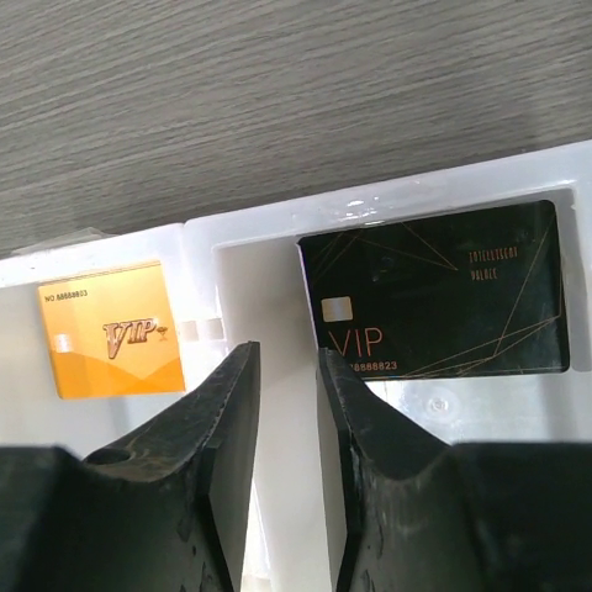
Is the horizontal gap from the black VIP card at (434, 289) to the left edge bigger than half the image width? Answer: yes
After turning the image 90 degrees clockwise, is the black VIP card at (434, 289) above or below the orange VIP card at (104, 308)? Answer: below
